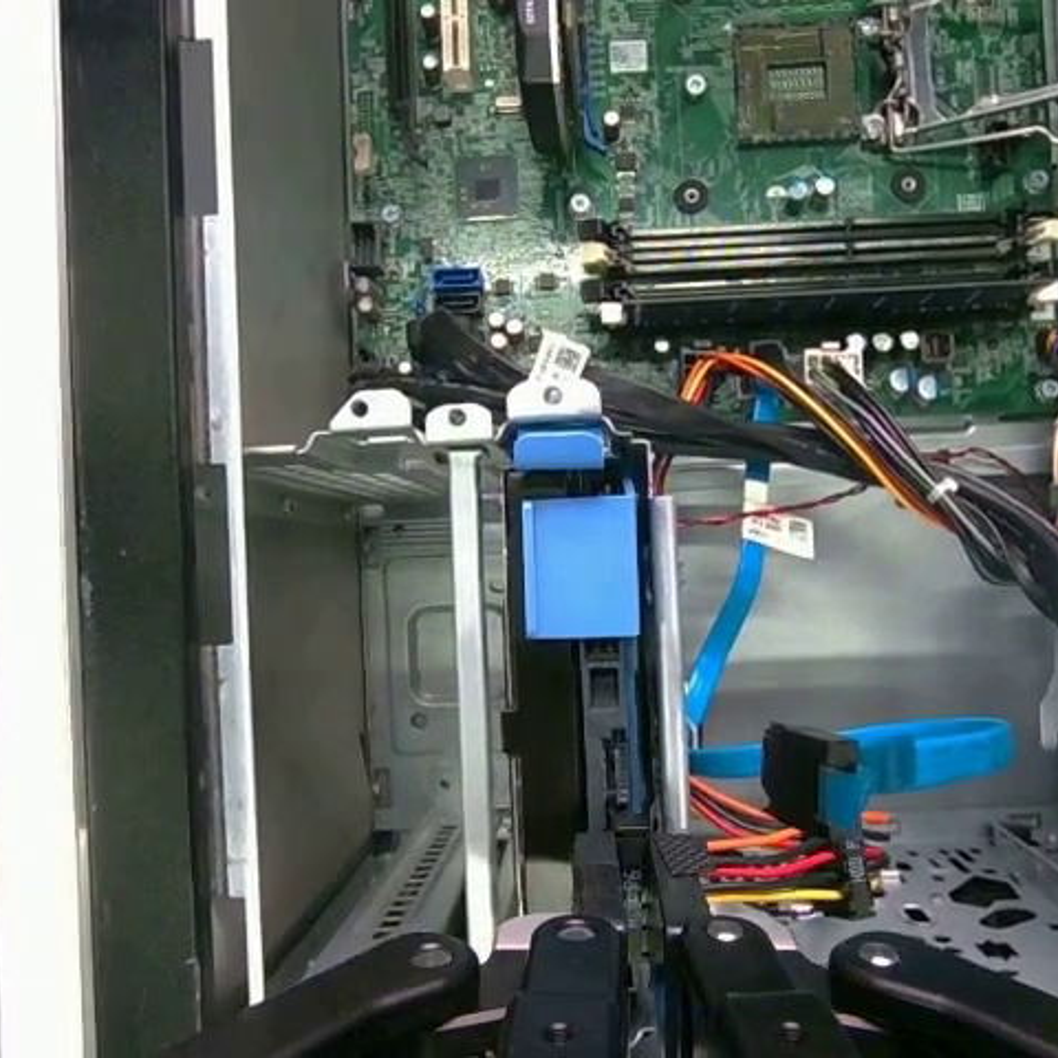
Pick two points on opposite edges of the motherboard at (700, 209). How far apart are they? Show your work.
Actual size ≈ 24.3 cm
Edges: (351, 209), (1052, 209)
Size in the image = 1052 - 351 = 701 px
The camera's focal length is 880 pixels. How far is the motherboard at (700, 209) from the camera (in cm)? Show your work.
Depth = focal length · actual size / size in the image = 880 · 24.3 / 701 = 30.5 cm
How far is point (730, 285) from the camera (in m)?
0.29
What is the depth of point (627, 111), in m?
0.30
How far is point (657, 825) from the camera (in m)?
0.17
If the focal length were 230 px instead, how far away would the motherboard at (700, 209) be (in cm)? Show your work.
Depth = focal length · actual size / size in the image = 230 · 24.3 / 701 = 8.0 cm
